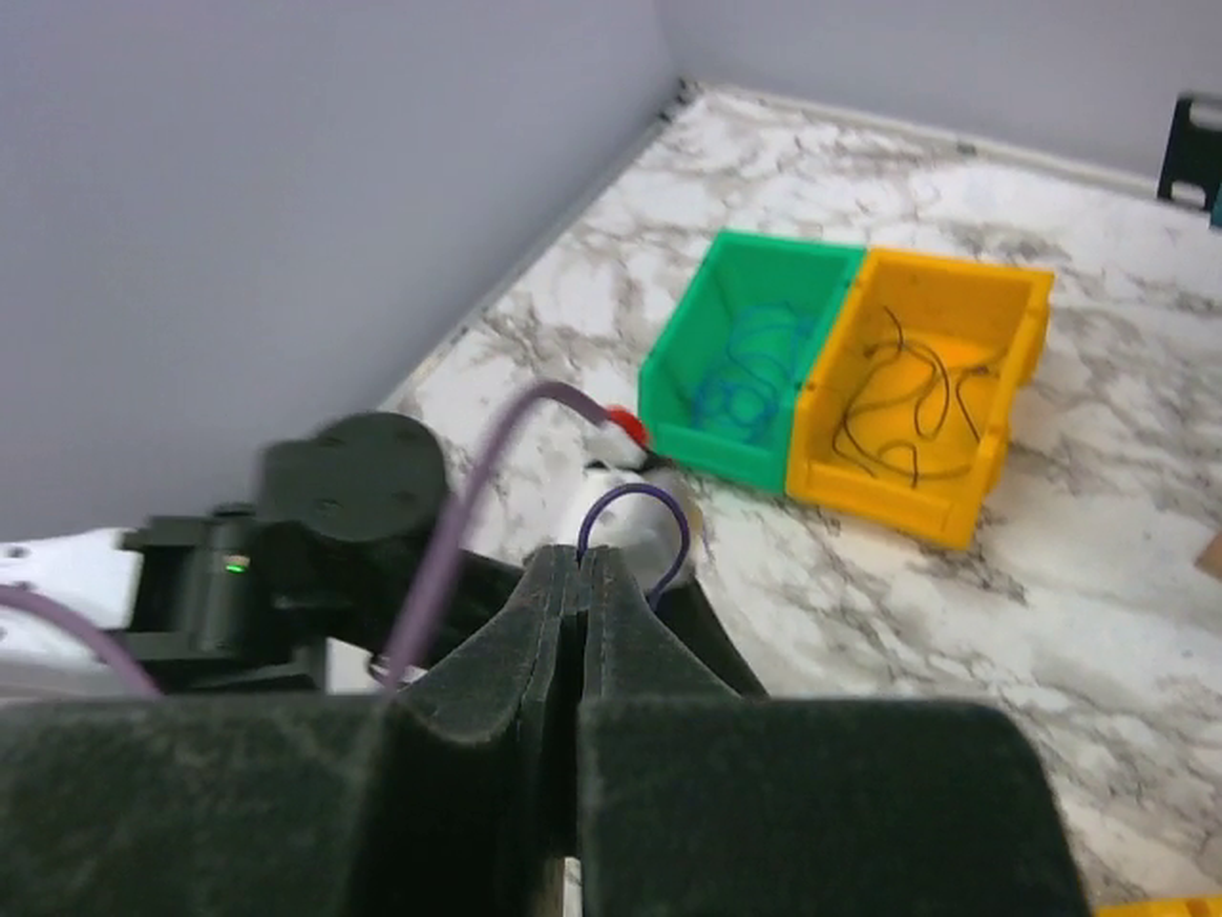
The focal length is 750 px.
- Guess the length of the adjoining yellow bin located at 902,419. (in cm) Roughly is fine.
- Roughly 18 cm.
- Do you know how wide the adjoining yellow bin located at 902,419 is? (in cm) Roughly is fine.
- Roughly 12 cm.
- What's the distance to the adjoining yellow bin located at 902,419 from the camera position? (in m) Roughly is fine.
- Roughly 0.54 m.
